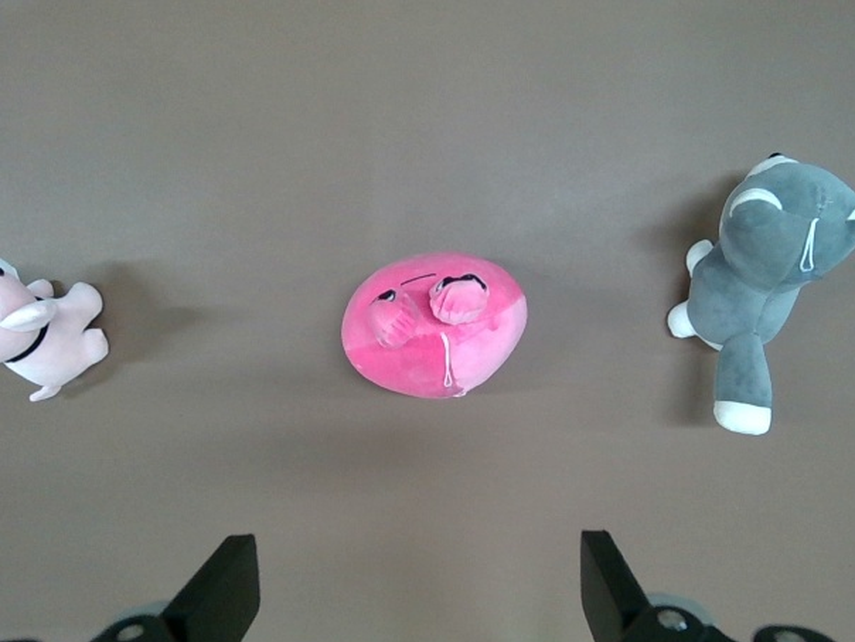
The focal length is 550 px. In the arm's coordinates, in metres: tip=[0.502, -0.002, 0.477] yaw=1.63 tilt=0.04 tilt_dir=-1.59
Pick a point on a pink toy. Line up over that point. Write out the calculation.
Pink toy: pixel (435, 319)
Spot straight below the gripper: (457, 364)
Error right in the image ≈ -0.019 m
Error up in the image ≈ 0.043 m
Image right, in the arm's axes = (cos(yaw), sin(yaw)) = (cos(1.63), sin(1.63)) = (-0.059, 0.998)
Image up, in the arm's axes = (-sin(yaw), cos(yaw)) = (-0.998, -0.059)
Move = error right * image right + error up * image up = -0.019 * (-0.059, 0.998) + 0.043 * (-0.998, -0.059) = (-0.042, -0.021) m
New position = tip + move = (0.502, -0.002) + (-0.042, -0.021) = (0.460, -0.023) m
Length of the move = sqrt((-0.042)^2 + (-0.021)^2) = 0.047 m
Already lined up (within 0.02 m)? 0.047 >= 0.02, so no
